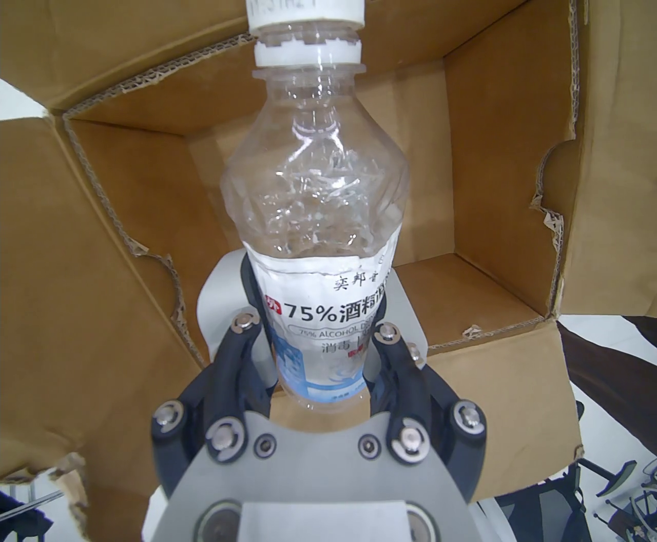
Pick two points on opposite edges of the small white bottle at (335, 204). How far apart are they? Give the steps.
Actual span ≈ 6.0 cm
Edges: (225, 204), (404, 204)
Span in pixels = 404 − 225 = 179 px
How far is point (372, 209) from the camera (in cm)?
7.6
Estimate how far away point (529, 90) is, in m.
0.159
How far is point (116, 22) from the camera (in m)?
0.091
